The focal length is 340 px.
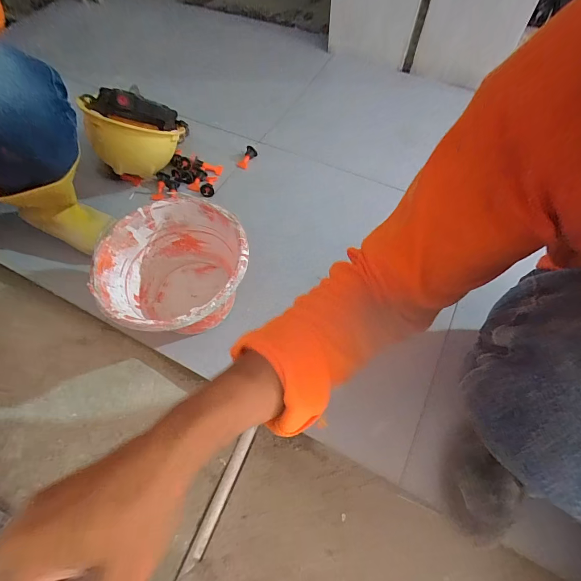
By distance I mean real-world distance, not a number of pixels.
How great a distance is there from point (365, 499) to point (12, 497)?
568mm

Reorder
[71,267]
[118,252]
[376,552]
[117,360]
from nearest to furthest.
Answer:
[376,552] < [118,252] < [117,360] < [71,267]

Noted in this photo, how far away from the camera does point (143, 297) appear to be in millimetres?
637

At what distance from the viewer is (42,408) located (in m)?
0.61

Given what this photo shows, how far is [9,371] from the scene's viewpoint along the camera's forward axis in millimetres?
646

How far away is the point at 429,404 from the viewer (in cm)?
56.9

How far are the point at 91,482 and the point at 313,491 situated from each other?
1.443 ft

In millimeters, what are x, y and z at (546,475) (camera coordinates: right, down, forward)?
(136, 98, 178)

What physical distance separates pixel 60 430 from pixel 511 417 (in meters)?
0.69

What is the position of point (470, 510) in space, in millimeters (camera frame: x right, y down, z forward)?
(247, 303, 461)

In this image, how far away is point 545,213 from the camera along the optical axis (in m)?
0.21

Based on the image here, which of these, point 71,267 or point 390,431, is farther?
point 71,267

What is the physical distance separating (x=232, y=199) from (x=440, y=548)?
33.19 inches

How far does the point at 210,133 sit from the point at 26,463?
0.84 metres

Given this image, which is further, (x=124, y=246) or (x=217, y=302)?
(x=124, y=246)

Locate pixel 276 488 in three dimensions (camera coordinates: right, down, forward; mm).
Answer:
(-23, 323, 546)

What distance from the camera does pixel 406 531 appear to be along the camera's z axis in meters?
0.51

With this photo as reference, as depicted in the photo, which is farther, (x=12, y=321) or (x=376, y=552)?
(x=12, y=321)

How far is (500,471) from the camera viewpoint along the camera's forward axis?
48.6 cm

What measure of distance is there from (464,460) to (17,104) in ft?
2.50

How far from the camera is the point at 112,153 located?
762 mm

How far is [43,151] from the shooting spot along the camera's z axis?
0.44 meters

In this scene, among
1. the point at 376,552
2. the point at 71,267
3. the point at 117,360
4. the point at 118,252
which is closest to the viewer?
the point at 376,552
